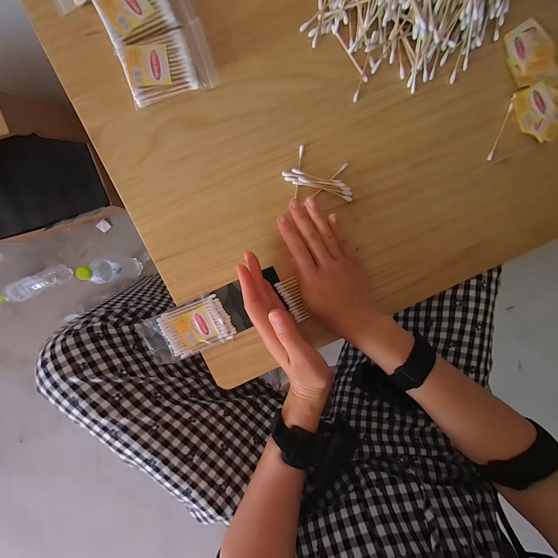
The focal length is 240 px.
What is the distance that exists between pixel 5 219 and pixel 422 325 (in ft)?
3.576

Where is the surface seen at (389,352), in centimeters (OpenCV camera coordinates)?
(12.1, 8.1, 26.0)

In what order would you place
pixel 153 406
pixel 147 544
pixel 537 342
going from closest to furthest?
pixel 153 406
pixel 537 342
pixel 147 544

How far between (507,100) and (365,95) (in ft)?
0.604

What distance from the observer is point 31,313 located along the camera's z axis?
86.3 cm

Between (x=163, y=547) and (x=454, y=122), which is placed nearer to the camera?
(x=454, y=122)

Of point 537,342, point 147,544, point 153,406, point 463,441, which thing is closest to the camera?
point 463,441

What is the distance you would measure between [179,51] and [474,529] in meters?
0.585

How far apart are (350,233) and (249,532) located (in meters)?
0.341

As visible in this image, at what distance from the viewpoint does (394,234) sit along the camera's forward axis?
0.312m

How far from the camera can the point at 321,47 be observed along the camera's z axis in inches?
10.78

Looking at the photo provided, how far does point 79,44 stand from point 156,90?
9.5 cm

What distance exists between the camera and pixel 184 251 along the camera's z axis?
11.55 inches

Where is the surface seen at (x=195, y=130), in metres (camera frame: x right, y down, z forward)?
(-0.097, -0.172, 0.275)

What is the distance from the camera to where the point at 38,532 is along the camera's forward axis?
3.153 feet

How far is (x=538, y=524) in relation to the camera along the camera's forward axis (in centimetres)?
21.4

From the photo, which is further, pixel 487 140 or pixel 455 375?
pixel 487 140

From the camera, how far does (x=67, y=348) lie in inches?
10.98

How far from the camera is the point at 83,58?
25.8 centimetres

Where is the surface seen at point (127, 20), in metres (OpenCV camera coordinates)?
(-0.157, -0.267, 0.245)

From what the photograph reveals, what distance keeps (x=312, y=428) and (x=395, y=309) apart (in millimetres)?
177

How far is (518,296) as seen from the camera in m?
1.102
